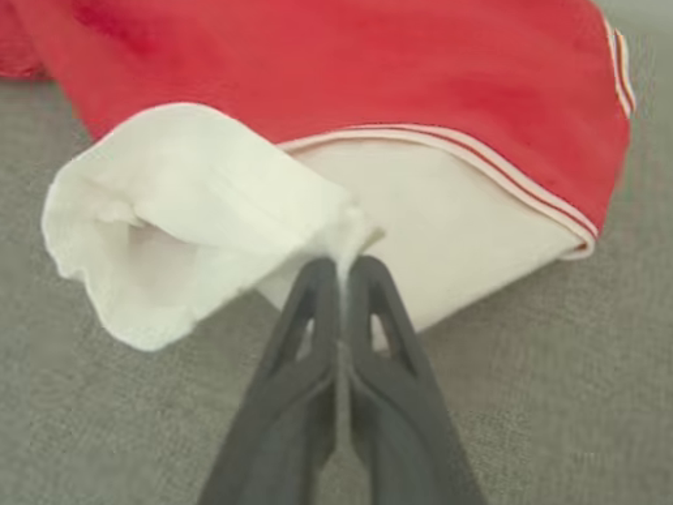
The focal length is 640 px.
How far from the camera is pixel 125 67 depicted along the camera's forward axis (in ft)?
0.803

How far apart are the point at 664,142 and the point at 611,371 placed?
0.355 feet

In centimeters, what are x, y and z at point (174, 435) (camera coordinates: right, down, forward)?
(-4.7, 5.3, 18.8)

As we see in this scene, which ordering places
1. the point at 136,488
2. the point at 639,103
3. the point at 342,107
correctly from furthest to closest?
the point at 639,103 > the point at 342,107 > the point at 136,488

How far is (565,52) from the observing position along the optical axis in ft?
0.791

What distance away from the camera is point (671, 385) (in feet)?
0.648

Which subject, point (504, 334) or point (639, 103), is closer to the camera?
point (504, 334)

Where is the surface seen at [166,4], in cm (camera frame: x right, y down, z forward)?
(-6.6, -9.7, 25.2)

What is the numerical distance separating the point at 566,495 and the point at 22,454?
0.517ft

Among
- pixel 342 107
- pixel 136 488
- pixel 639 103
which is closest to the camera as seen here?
pixel 136 488

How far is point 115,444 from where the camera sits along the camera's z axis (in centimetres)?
18.8

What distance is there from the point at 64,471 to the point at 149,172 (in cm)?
9.5

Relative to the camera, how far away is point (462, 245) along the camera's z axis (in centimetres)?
18.3

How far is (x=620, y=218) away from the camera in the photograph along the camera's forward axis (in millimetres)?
231

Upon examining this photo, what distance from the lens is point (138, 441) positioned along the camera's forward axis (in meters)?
0.188

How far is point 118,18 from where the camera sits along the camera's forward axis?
0.254 metres

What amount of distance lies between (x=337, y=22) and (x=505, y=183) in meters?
0.101

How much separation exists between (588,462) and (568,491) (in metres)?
0.011

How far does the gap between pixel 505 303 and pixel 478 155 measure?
50mm

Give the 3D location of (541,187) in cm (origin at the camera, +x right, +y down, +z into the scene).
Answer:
(6.6, -2.1, 20.4)

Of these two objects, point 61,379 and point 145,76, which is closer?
point 61,379

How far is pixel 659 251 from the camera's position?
0.734 ft

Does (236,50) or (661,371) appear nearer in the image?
(661,371)
